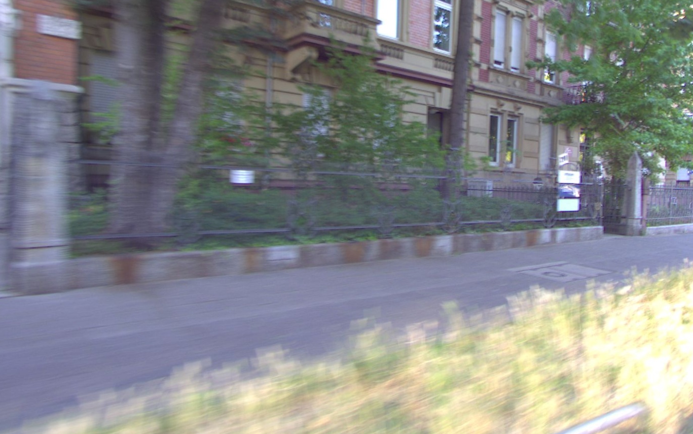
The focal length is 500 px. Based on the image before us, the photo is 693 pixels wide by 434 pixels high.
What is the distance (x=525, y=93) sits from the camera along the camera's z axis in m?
18.1

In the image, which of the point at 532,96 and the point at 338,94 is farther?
the point at 532,96

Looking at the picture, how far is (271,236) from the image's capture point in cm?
661

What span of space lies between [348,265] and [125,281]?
2662 millimetres

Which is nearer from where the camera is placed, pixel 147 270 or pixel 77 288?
pixel 77 288

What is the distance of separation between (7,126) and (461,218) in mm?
7829

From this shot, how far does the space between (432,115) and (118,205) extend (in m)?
12.9

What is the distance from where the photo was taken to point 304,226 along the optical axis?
701 centimetres

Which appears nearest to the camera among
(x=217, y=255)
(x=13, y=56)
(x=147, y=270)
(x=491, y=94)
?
(x=147, y=270)

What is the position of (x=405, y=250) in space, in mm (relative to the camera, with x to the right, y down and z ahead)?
(922, 490, 7707)

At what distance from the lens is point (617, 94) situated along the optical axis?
15.1 meters

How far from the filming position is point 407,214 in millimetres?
7927

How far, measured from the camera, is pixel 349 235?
728cm

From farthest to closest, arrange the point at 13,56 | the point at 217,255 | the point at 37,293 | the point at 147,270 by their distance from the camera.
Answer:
the point at 13,56 → the point at 217,255 → the point at 147,270 → the point at 37,293

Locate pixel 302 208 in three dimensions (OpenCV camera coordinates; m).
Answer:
(-0.63, -0.12, 7.51)

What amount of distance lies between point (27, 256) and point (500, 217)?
749cm

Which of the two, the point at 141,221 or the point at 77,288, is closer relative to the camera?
the point at 77,288

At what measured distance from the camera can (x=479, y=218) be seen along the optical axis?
8.85 metres

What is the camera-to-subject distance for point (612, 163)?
1441 centimetres

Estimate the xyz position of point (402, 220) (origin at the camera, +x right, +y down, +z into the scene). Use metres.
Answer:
(0.88, 0.05, 7.85)

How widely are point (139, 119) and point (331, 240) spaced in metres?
2.80

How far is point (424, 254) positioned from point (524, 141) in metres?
12.5

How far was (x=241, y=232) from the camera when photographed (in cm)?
646
